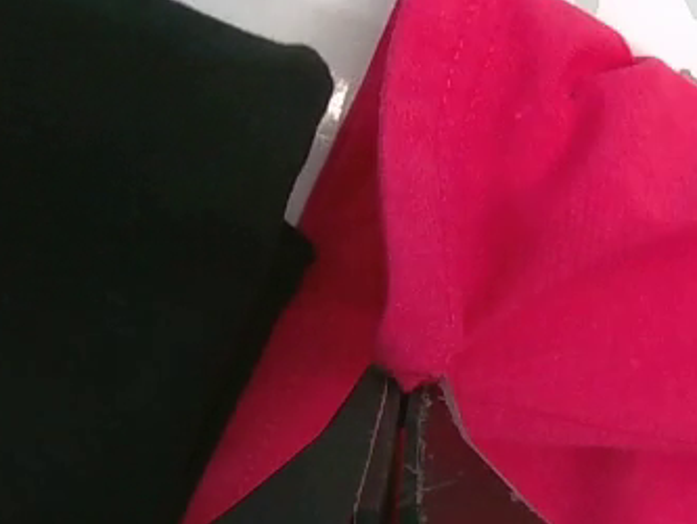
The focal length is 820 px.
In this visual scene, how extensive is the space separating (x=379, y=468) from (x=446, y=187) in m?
0.08

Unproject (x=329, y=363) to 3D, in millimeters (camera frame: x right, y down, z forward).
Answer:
(-4, 22, 179)

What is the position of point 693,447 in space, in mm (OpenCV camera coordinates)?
(82, 44, 185)

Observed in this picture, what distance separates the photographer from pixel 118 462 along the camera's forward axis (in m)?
0.14

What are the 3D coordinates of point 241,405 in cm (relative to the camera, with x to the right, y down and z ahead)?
(-2.2, 3.1, 17.9)

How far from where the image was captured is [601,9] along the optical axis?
0.629 ft

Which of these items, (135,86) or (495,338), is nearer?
(135,86)

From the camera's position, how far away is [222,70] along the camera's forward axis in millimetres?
123

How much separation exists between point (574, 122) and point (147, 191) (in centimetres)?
9.3

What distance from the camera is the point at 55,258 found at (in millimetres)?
129

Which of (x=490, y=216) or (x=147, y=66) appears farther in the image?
(x=490, y=216)

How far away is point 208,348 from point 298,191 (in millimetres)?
61

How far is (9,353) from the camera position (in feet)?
0.43

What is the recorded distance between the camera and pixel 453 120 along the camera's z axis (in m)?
0.17

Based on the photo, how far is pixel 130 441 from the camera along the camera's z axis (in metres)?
0.14

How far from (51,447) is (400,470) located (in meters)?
0.07

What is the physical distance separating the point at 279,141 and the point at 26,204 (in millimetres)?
38

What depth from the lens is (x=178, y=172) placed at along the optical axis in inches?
4.95

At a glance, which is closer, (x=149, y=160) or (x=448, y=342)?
(x=149, y=160)

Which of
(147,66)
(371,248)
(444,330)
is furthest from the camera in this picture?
(371,248)

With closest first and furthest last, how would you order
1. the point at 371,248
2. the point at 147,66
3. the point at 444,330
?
1. the point at 147,66
2. the point at 444,330
3. the point at 371,248

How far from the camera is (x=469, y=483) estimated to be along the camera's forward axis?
0.09 m

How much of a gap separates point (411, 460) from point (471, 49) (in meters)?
0.10
